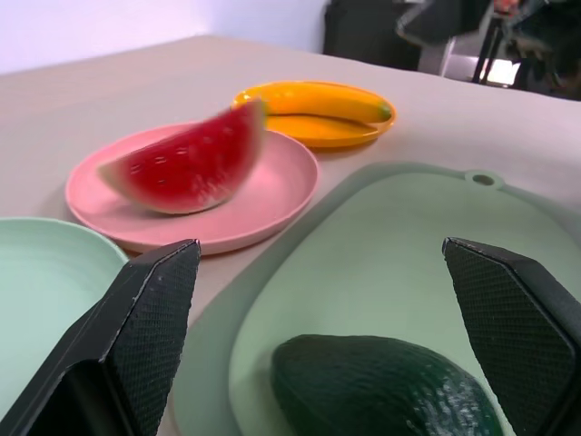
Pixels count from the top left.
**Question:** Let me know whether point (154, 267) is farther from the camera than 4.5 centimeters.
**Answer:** Yes.

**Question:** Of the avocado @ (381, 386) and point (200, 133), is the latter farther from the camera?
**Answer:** Yes.

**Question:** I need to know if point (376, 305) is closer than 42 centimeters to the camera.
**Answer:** Yes.

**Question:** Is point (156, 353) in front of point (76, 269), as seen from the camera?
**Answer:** Yes.

